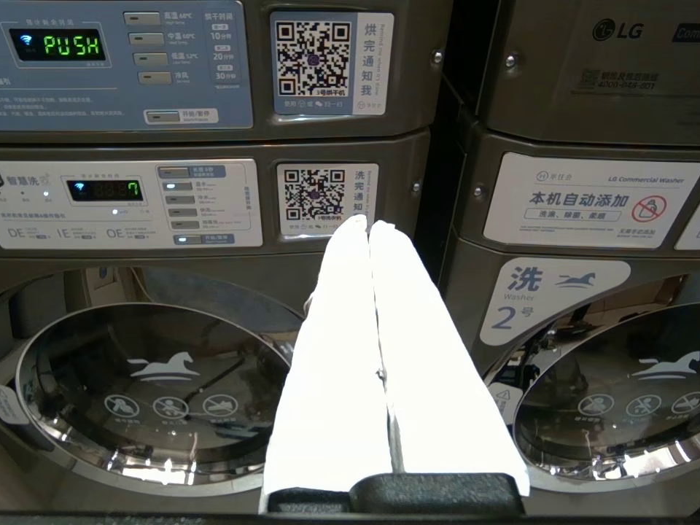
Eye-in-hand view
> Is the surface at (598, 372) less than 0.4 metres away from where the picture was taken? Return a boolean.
False
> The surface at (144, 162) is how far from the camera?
44.2 centimetres.
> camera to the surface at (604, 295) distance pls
59.1 centimetres.
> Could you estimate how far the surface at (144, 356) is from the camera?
65.4 centimetres.
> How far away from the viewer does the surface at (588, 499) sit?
96.4 centimetres.
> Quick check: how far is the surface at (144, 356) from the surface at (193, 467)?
27.2 centimetres.
